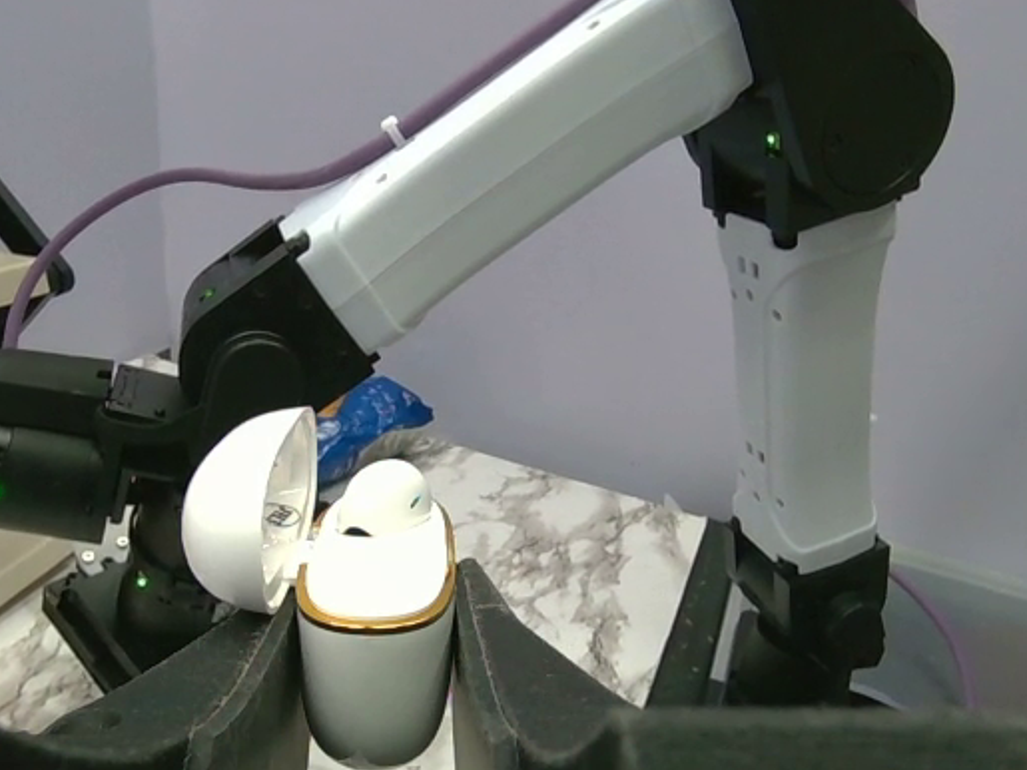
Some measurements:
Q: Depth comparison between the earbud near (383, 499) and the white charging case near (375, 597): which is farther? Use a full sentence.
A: Between the earbud near (383, 499) and the white charging case near (375, 597), the object deeper in the scene is the earbud.
